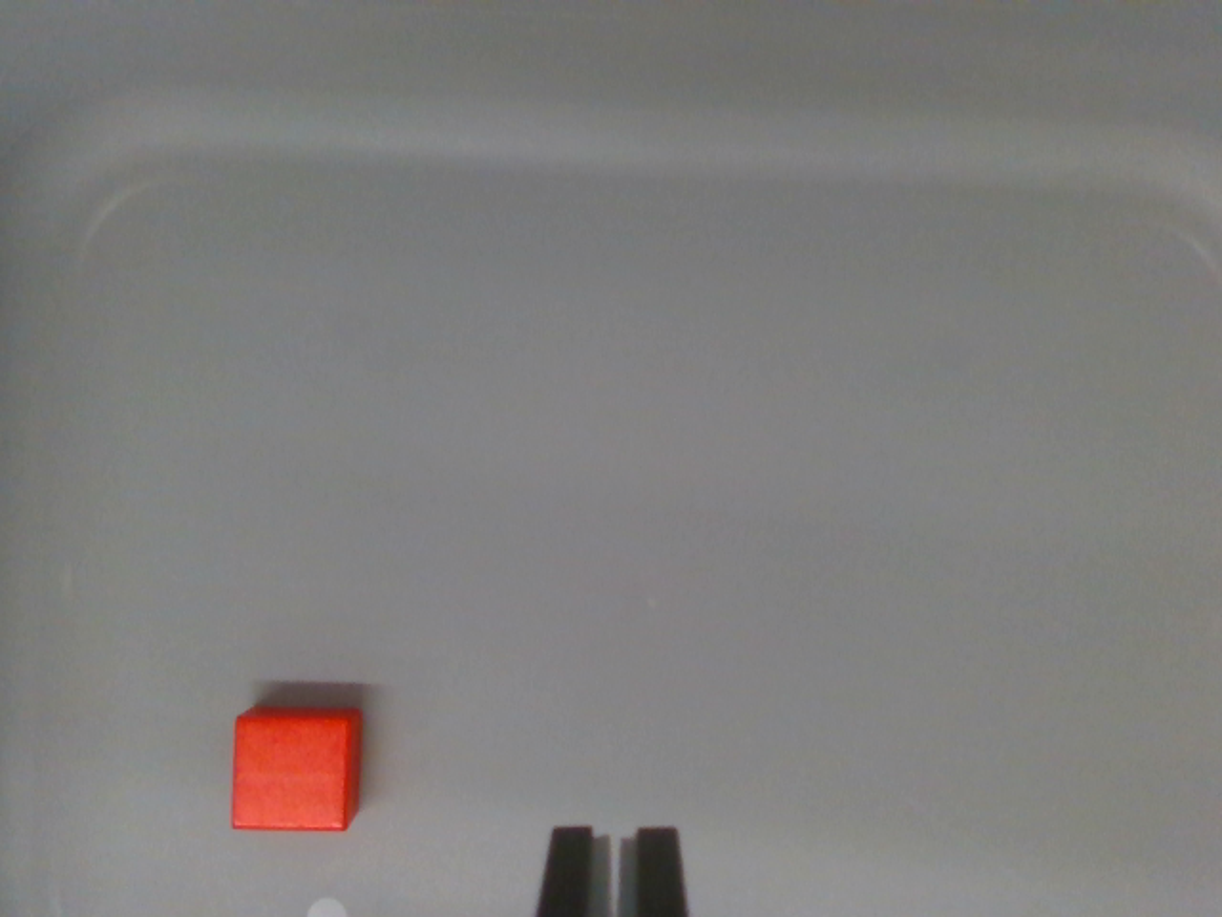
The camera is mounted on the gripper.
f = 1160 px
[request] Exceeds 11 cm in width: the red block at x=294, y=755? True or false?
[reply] false
